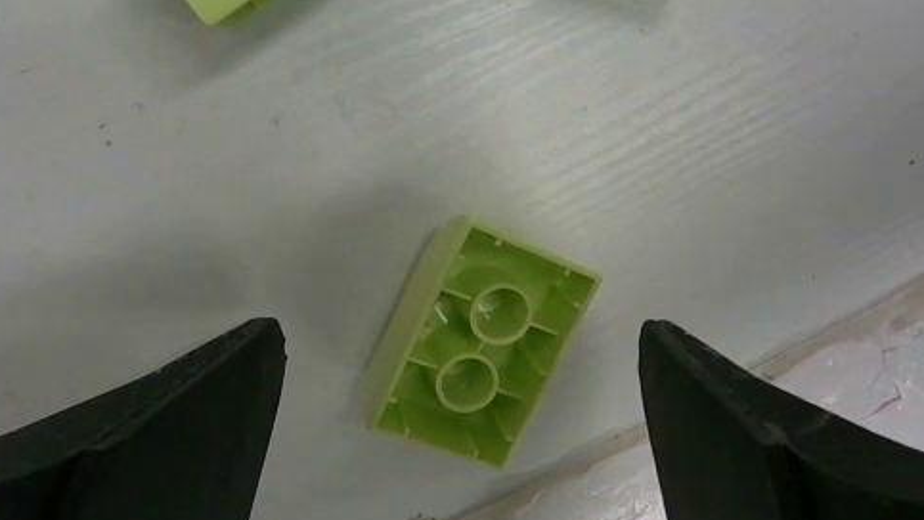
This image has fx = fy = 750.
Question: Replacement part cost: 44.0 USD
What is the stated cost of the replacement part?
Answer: The stated cost of the replacement part is 44.0 USD.

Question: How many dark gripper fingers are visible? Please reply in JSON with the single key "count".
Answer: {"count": 2}

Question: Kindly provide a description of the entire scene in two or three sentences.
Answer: A lime-green toy brick rests upside down on a whitish surface with faint grain lines and a few dark specks, and part of another green object is visible at the top edge. Two dark gripper fingers extend into view from the lower left and lower right. A pale, glossy, cracked-looking strip runs along the lower right corner.

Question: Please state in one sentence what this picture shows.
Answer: The picture shows a lime-green plastic toy brick lying with its hollow underside facing up on a pale surface, between two dark gripper fingers.

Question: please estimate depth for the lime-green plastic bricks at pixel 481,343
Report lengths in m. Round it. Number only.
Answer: 0.16

